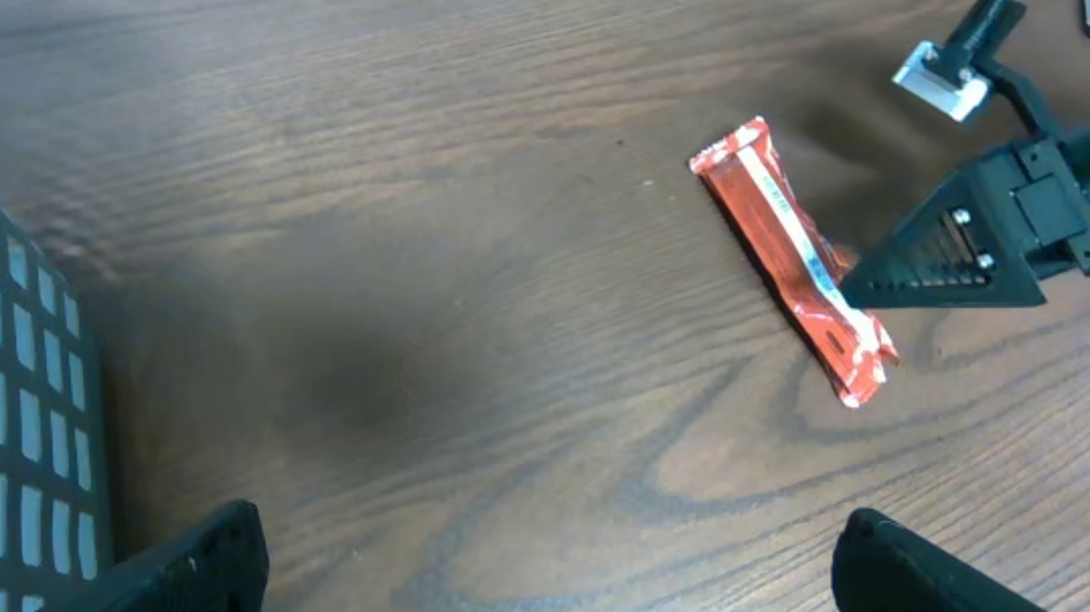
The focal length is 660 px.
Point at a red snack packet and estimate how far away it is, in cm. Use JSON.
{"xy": [740, 169], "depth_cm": 40.4}
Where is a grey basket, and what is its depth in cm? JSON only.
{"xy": [7, 523], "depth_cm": 20.2}
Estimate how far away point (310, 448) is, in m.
0.327
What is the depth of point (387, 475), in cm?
32.6
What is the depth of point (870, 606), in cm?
8.6
